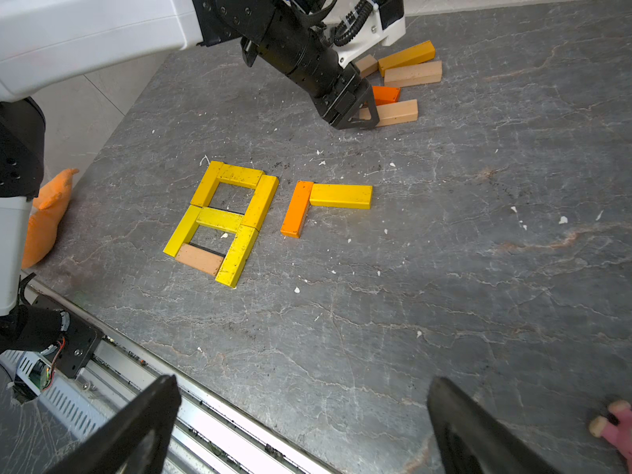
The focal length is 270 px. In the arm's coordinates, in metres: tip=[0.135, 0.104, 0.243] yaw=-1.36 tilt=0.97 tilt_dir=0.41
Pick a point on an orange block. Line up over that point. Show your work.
Orange block: at (301, 198)
Going straight down, the gripper lands at: (366, 386)
Gap right in the picture ≈ -0.075 m
Gap up in the picture ≈ 0.237 m
Picture right, in the arm's axes = (cos(yaw), sin(yaw)) = (cos(-1.36), sin(-1.36)) = (0.209, -0.978)
Picture up, in the arm's axes = (-sin(yaw), cos(yaw)) = (0.978, 0.209)
Move = gap right · picture right + gap up · picture up = -0.075 · (0.209, -0.978) + 0.237 · (0.978, 0.209) = (0.216, 0.123) m
Goal = tip + move = (0.135, 0.104) + (0.216, 0.123) = (0.351, 0.227) m
Distance to move = √(0.216² + 0.123²) = 0.249 m
Lined up already (within 0.02 m)? 0.249 ≥ 0.02, so no
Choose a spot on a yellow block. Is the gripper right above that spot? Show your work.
Yellow block: at (232, 267)
Going straight down, the gripper lands at: (366, 386)
Gap right in the picture ≈ -0.179 m
Gap up in the picture ≈ 0.143 m
Picture right, in the arm's axes = (cos(yaw), sin(yaw)) = (cos(-1.36), sin(-1.36)) = (0.209, -0.978)
Picture up, in the arm's axes = (-sin(yaw), cos(yaw)) = (0.978, 0.209)
Move = gap right · picture right + gap up · picture up = -0.179 · (0.209, -0.978) + 0.143 · (0.978, 0.209) = (0.102, 0.205) m
Goal = tip + move = (0.135, 0.104) + (0.102, 0.205) = (0.237, 0.309) m
Distance to move = √(0.102² + 0.205²) = 0.229 m
Lined up (within 0.02 m)? 0.229 ≥ 0.02, so no
